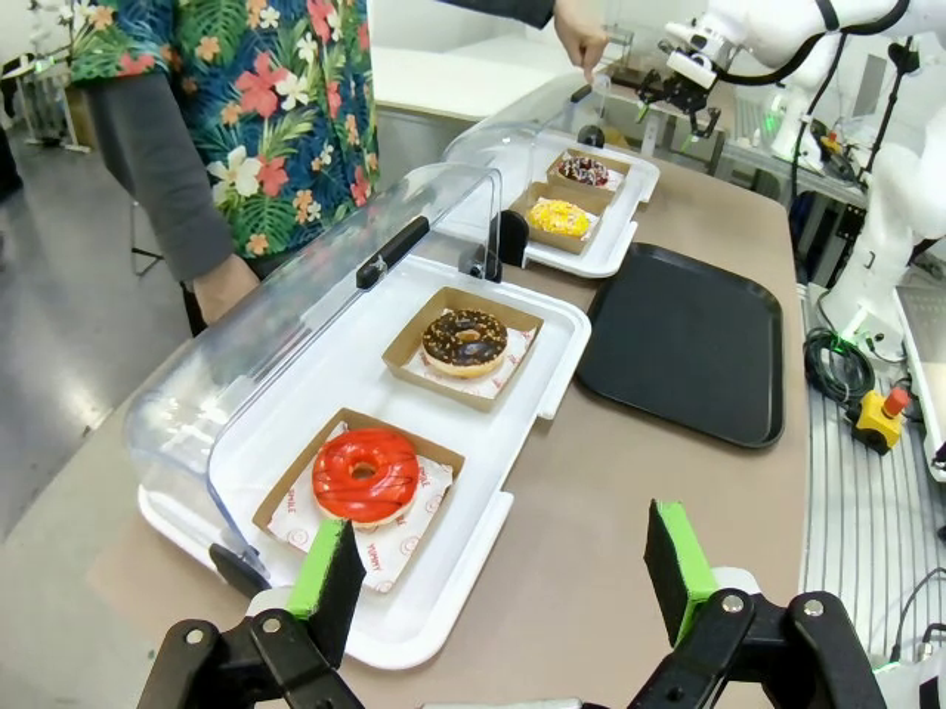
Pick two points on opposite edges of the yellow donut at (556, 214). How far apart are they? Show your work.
True span: about 9.2 cm
Edges: (530, 211), (589, 223)
Span in the image = sqrt((589 - 530)^2 + (223 - 211)^2) = 60 px
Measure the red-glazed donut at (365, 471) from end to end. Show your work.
True span: about 9.3 cm
Edges: (312, 477), (419, 477)
Span in the image = 419 - 312 = 107 px
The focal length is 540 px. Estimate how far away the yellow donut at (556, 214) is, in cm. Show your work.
Distance = focal length * true span / span in the image = 540 * 9.2 / 60 = 82.8 cm
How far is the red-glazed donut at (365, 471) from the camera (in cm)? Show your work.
Distance = focal length * true span / span in the image = 540 * 9.3 / 107 = 46.9 cm
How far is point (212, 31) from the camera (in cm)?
46.8
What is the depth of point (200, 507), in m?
0.326
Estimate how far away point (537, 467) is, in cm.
50.6
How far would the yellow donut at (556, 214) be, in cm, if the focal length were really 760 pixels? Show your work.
Distance = focal length * true span / span in the image = 760 * 9.2 / 60 = 116.5 cm
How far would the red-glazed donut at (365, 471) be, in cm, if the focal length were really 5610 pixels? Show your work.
Distance = focal length * true span / span in the image = 5610 * 9.3 / 107 = 487.6 cm
